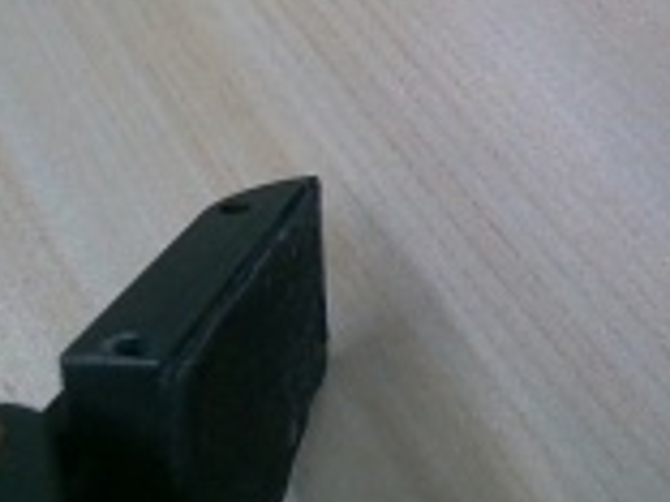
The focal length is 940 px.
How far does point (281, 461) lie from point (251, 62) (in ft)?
0.208

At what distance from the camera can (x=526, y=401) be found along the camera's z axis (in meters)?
0.104

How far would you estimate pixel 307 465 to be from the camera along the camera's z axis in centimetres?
10.7

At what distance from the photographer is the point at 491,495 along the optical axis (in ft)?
0.331

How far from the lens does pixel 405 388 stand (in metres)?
0.108

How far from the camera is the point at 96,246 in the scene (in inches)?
4.88

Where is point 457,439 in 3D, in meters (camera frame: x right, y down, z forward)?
(0.014, 0.021, 0.104)

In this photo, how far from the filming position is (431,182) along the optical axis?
0.118 m

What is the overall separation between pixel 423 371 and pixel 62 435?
48mm

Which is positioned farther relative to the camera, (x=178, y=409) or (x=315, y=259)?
(x=315, y=259)

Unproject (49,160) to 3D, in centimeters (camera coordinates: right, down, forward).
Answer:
(-3.6, -1.2, 13.1)

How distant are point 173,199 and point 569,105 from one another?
52mm

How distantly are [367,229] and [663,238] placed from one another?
3.6cm

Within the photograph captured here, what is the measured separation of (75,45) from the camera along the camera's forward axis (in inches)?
5.46

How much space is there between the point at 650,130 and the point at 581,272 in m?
0.022

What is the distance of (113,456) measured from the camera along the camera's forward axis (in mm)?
68

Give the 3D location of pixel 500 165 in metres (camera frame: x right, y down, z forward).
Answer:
(0.021, -0.011, 0.117)

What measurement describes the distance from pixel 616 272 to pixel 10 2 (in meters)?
0.095

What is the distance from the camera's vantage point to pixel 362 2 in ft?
0.436
